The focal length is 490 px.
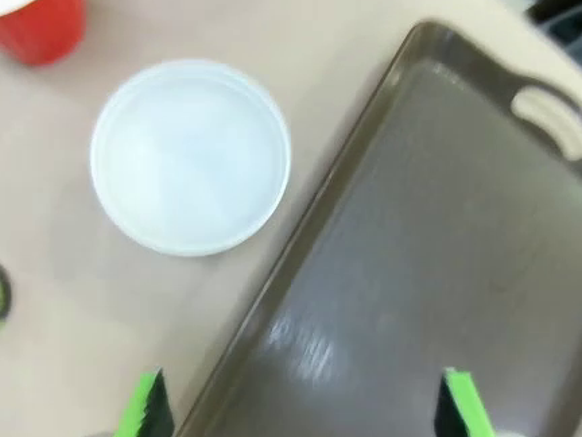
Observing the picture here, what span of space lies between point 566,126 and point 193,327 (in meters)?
0.347

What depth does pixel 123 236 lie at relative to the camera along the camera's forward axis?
0.304 meters

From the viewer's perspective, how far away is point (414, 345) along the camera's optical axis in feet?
1.079

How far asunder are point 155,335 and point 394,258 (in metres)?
0.169

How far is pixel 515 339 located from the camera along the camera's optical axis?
1.134ft

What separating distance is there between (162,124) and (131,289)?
0.110 meters

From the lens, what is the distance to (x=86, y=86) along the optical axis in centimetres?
31.1

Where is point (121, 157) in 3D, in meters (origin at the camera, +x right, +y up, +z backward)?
(-0.111, 0.041, -0.306)

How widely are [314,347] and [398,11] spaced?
0.871ft

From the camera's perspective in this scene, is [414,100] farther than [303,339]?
Yes

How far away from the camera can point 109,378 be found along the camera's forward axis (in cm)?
29.2

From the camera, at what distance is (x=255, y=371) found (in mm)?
306

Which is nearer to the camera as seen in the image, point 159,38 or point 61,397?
point 61,397

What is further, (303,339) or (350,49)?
(350,49)

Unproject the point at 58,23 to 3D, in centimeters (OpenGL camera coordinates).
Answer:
(-14.2, 12.1, -26.2)

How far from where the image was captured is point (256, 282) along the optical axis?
31.7cm

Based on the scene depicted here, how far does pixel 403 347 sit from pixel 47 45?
1.033 ft

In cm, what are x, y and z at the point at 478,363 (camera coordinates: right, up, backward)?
(14.1, -10.7, -33.7)

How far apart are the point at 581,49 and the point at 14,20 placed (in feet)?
4.716

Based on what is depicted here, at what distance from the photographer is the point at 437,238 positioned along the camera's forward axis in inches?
13.43

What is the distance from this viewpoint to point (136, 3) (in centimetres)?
32.5
